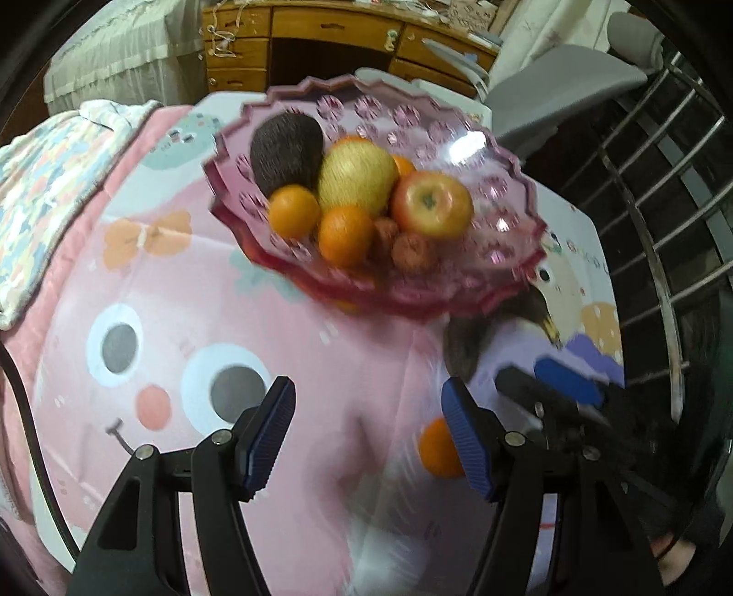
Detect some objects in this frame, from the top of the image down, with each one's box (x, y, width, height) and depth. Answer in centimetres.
- pink glass fruit bowl: [204, 76, 342, 244], 19.9 cm
- dark avocado: [250, 111, 74, 87], 16.0 cm
- yellow pear: [317, 141, 82, 76], 17.6 cm
- orange fruit: [392, 155, 24, 23], 21.8 cm
- red yellow apple: [390, 171, 84, 68], 18.8 cm
- orange fruit: [268, 184, 53, 56], 15.4 cm
- orange fruit: [318, 205, 56, 63], 16.0 cm
- brown lychee: [370, 217, 29, 47], 18.6 cm
- brown lychee: [391, 232, 46, 43], 17.4 cm
- orange fruit: [418, 417, 47, 62], 15.8 cm

